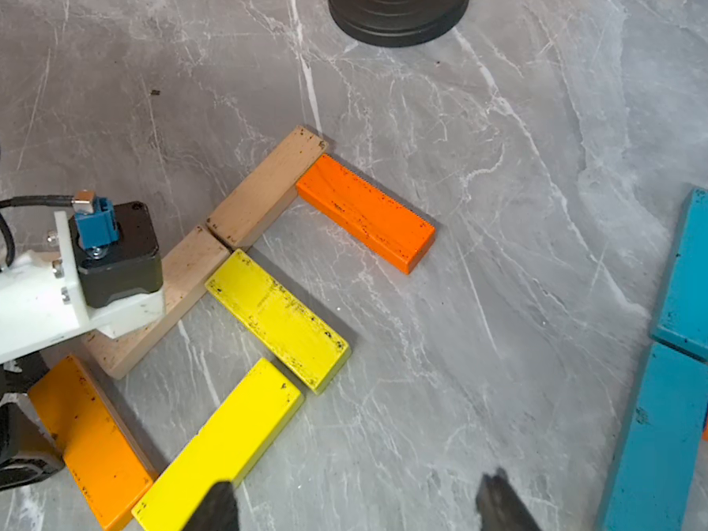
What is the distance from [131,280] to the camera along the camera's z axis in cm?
22.8

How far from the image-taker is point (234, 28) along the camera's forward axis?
42.9 cm

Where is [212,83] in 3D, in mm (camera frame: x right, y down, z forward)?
(-110, -134, 405)

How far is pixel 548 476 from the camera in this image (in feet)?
0.88

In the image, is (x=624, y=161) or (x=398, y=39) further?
(x=398, y=39)

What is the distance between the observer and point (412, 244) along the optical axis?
1.026 feet

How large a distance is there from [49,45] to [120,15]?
0.06m

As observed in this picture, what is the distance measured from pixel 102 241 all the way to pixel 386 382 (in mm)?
159

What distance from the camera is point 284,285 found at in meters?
0.32

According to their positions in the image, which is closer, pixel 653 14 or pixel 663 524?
pixel 663 524

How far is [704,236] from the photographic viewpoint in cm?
29.4

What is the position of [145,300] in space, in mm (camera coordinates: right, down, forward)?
(-92, 13, 241)

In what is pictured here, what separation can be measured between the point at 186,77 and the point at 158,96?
0.085ft

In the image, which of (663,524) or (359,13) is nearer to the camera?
(663,524)

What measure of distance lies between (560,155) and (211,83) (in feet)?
0.86

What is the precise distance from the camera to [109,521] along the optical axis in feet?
0.89

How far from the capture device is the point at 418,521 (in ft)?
0.88
